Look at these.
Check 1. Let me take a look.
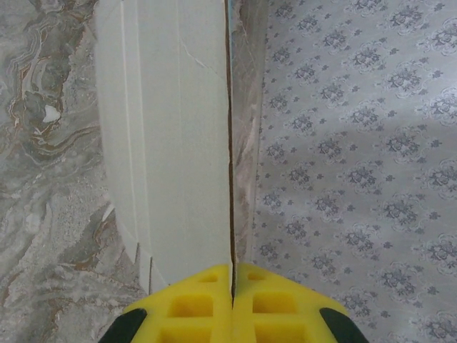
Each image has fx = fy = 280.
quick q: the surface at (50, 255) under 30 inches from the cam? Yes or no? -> yes
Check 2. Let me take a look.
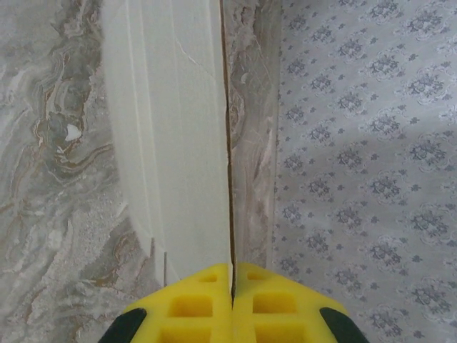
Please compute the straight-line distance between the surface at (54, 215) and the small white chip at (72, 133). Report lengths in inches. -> 4.1 inches
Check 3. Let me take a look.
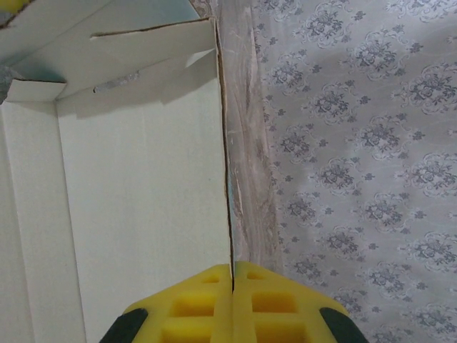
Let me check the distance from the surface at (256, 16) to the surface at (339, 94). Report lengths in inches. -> 7.5 inches
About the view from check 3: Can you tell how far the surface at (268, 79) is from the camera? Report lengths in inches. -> 18.6 inches
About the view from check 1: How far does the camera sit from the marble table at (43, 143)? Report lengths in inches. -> 13.2 inches
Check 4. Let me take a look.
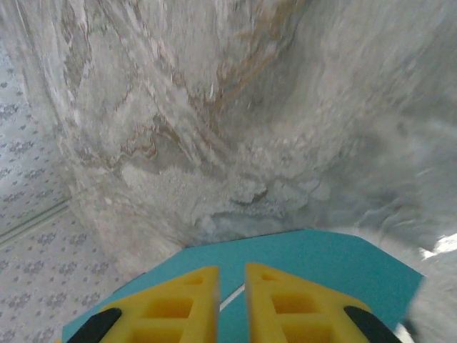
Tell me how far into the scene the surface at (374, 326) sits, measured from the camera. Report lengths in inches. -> 2.2 inches
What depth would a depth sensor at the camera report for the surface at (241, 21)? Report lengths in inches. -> 4.7 inches
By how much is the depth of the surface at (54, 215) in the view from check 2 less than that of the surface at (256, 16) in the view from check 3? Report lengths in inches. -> 4.8 inches
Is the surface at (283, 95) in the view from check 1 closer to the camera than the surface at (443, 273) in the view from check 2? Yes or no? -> no
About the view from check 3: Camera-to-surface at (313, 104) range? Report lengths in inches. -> 17.5 inches
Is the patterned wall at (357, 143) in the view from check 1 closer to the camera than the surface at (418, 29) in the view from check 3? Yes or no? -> no
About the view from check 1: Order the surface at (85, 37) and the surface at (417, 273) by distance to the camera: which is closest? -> the surface at (85, 37)
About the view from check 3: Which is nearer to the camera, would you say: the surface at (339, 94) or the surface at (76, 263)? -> the surface at (76, 263)
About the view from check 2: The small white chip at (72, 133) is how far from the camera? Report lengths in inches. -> 13.9 inches
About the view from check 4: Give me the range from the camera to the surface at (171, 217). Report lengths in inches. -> 11.5 inches
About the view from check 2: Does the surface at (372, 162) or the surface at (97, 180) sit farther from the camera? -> the surface at (372, 162)
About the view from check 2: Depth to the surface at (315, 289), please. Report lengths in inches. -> 22.4 inches
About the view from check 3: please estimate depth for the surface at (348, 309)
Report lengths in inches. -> 19.5 inches
